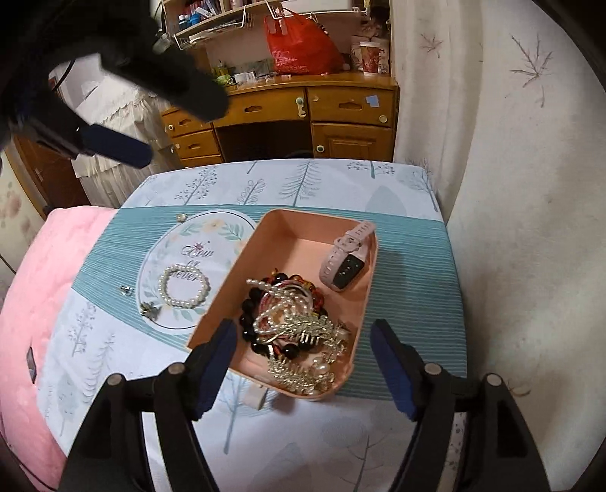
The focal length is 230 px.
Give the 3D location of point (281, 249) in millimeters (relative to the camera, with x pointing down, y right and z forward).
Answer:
(-14, -26, 273)

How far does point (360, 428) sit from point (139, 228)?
0.463 m

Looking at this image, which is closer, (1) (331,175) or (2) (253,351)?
(2) (253,351)

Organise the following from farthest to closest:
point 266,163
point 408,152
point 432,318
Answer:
point 408,152
point 266,163
point 432,318

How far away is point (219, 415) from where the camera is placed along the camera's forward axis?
17.1cm

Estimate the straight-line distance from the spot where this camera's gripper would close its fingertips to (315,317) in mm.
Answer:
67

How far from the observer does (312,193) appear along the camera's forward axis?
34.2 cm

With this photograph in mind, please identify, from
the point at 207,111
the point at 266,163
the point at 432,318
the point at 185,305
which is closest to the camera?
the point at 207,111

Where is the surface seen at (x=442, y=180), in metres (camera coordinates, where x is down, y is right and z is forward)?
(-0.152, 0.261, 0.363)

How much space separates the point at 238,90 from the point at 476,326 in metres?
1.091

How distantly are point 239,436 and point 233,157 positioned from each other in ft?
4.198

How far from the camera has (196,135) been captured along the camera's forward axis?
0.997m

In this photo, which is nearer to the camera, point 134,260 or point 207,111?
point 207,111

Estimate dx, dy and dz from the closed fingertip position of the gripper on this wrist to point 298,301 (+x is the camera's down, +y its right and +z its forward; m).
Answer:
(0.002, -0.006, 0.092)

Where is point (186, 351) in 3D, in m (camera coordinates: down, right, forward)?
(0.097, -0.126, 0.213)

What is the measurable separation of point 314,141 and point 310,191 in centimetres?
68.9

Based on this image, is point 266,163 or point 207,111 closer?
point 207,111

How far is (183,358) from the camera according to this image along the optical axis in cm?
20.8

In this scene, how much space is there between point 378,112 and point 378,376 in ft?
2.874

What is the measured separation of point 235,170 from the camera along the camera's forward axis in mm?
418

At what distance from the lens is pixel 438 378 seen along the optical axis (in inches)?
2.57

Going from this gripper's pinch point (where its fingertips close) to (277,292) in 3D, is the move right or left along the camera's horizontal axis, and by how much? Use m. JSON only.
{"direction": "left", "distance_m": 0.027}

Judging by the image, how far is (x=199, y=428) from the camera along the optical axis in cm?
16.2

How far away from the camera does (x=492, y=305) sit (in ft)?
0.532

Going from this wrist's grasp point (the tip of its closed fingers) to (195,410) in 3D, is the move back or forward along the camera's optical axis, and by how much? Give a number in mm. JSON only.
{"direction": "back", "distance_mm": 69}

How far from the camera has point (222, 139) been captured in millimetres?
1028

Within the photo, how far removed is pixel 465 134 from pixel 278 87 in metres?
0.764
